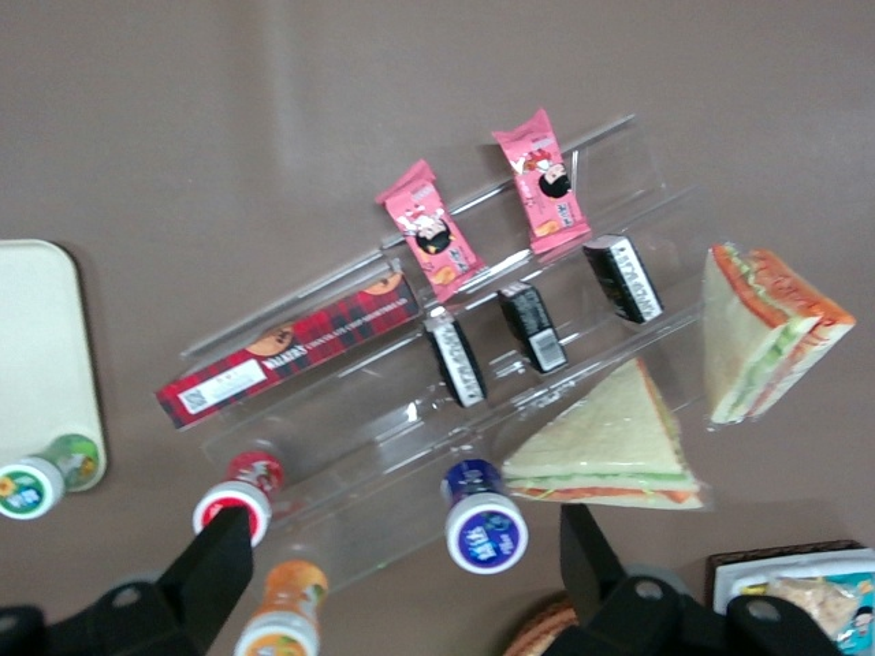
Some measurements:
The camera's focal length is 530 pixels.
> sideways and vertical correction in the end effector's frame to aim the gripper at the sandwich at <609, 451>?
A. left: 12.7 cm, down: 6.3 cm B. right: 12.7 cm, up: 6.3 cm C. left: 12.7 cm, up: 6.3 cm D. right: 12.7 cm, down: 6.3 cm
D
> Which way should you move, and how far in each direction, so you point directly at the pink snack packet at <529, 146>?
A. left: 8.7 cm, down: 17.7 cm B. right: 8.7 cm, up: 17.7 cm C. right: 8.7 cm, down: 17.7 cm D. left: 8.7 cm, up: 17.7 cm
B
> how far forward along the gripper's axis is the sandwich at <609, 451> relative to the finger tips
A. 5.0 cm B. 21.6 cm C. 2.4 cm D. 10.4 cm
B
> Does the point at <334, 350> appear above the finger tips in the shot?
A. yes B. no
A
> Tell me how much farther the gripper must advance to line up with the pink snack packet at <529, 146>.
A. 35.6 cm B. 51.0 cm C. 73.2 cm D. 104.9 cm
A
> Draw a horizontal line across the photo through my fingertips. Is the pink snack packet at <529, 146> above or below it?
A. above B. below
A
